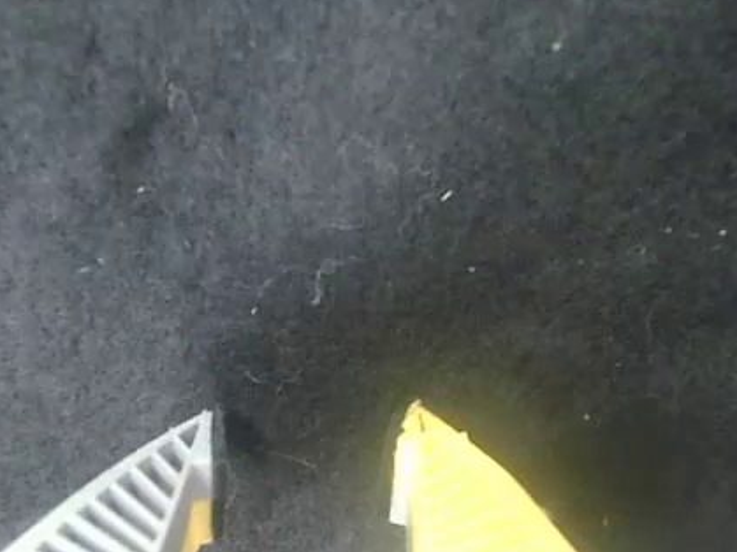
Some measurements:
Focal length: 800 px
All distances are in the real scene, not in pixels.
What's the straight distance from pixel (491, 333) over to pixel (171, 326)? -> Straight line: 4.7 cm.
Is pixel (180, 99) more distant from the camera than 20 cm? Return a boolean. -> false
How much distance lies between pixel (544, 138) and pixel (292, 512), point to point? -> It comes to 6.8 cm.
